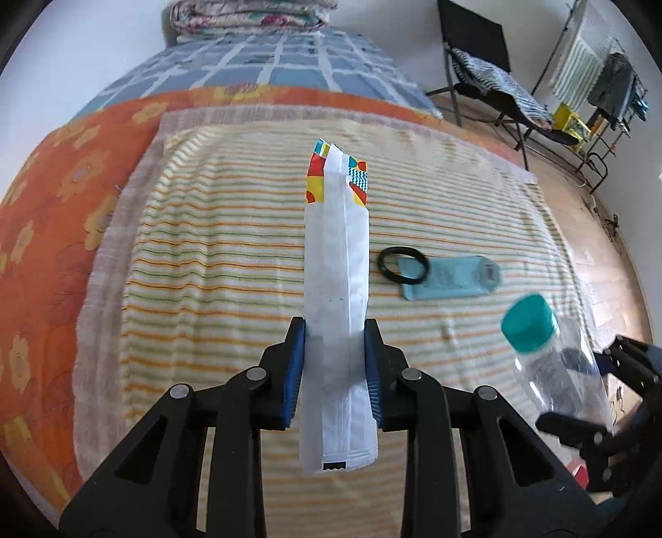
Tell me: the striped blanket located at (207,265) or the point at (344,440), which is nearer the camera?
The point at (344,440)
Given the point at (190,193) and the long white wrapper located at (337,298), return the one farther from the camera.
The point at (190,193)
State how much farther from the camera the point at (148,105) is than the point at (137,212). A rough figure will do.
Approx. 12 cm
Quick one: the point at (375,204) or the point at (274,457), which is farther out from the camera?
The point at (375,204)
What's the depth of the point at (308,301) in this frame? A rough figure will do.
Approx. 12 cm
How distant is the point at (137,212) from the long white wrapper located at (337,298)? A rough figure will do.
Approx. 20 cm
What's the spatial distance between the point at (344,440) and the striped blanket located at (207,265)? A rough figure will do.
Approx. 14 cm
